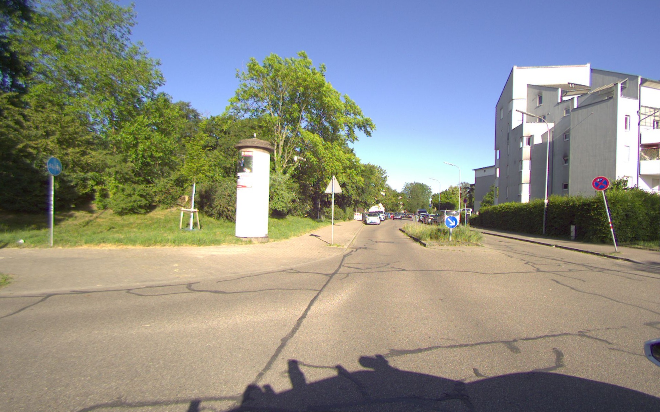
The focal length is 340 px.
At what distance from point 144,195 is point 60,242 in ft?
30.0

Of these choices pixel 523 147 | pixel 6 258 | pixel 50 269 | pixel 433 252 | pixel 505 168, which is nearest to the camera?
pixel 50 269

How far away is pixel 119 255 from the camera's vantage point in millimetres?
9262

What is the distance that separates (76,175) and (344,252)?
50.0 ft

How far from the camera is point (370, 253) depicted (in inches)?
455

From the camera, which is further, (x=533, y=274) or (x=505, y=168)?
(x=505, y=168)

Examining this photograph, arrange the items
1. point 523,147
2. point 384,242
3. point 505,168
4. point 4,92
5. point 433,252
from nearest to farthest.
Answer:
point 433,252
point 384,242
point 4,92
point 523,147
point 505,168

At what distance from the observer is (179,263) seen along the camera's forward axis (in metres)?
8.76

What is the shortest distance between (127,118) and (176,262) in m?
13.4

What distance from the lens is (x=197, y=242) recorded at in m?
12.1

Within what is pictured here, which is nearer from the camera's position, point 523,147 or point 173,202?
point 173,202

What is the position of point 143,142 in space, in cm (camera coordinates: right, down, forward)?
(-989, -334, 1773)

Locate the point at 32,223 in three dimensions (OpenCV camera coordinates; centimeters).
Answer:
(-1303, 63, 1469)

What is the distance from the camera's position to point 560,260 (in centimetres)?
1103

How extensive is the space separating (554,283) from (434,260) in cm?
332

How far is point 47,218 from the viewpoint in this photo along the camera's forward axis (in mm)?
15749

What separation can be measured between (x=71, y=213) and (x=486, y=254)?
61.9ft

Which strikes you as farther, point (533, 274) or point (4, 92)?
point (4, 92)

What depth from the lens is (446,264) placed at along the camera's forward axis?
9354 mm

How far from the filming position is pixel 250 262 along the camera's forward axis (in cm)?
934

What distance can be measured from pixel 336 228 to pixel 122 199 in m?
12.3

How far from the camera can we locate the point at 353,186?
166ft

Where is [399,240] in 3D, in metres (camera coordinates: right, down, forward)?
(3.27, 1.48, 16.44)
